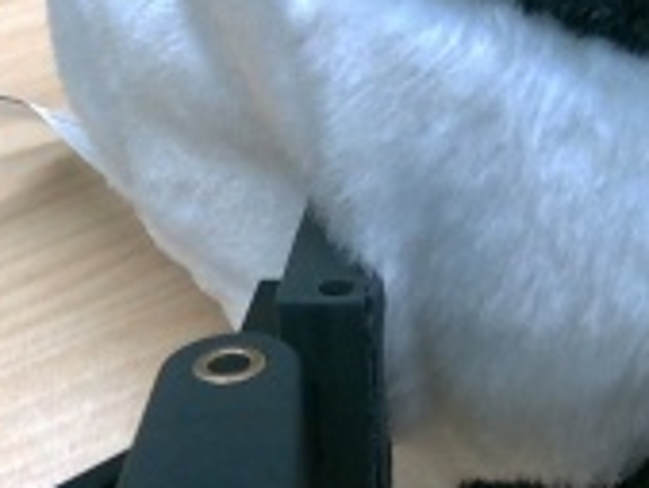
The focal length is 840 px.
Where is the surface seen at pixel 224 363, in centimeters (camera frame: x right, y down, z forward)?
(-0.9, 1.1, 8.2)

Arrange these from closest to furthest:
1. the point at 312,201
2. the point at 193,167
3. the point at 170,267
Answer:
the point at 312,201
the point at 193,167
the point at 170,267

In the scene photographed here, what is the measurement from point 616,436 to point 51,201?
0.148m

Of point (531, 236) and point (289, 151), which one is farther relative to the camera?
point (289, 151)

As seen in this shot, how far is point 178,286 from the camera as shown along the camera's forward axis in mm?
179

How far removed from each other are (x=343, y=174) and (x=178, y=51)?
0.032 metres

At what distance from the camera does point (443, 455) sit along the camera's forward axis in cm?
9.9

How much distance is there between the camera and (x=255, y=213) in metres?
0.117

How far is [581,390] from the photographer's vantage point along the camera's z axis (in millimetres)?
83

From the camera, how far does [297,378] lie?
0.078 metres

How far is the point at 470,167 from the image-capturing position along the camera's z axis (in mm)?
82

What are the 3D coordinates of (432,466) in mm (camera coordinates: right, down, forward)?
(13, 27, 101)

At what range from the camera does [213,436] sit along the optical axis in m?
0.070

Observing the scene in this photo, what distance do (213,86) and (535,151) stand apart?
0.046 m

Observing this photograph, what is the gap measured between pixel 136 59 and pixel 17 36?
145 millimetres

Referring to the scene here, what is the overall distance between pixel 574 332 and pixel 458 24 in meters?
0.032

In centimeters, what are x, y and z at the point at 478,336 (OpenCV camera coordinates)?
(1.6, 1.0, 8.6)

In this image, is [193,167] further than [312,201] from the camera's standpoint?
Yes

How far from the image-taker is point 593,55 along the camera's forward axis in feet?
0.247

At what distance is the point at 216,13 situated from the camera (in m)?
0.101

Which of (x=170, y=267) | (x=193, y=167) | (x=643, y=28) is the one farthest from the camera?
(x=170, y=267)

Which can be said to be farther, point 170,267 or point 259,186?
point 170,267
